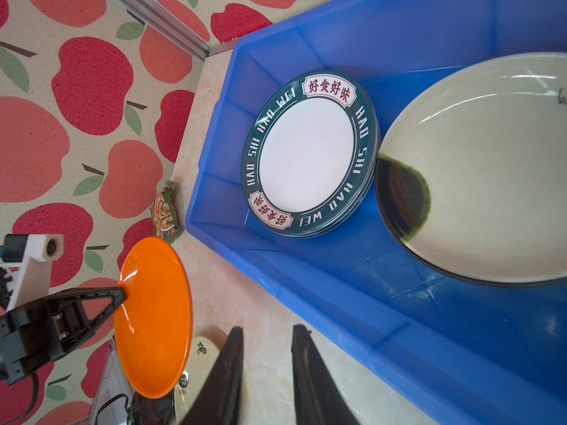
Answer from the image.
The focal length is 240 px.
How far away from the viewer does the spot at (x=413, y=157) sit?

0.218 meters

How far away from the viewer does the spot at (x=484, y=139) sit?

0.194 meters

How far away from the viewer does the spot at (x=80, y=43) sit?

0.441 meters

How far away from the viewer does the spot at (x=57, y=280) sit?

0.518 meters

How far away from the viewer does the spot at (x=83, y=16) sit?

0.434 meters

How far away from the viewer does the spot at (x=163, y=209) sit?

0.500 meters

